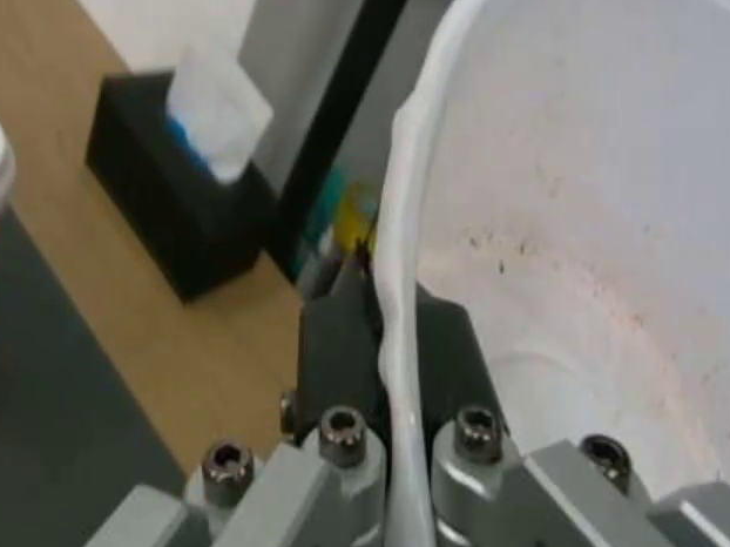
> the depth at point (250, 182)? Answer in meters. Digits only.
0.678
> Range to point (54, 115)? Answer in meters. Digits only.
0.696
> I'd like the distance from the camera to point (528, 93). Answer in meters. Digits only.
0.185
> Is point (117, 444) at less than 0.23 m from the camera?
nope
> From the camera's point of view, which is nearer: point (227, 132) or point (677, 119)?
point (677, 119)
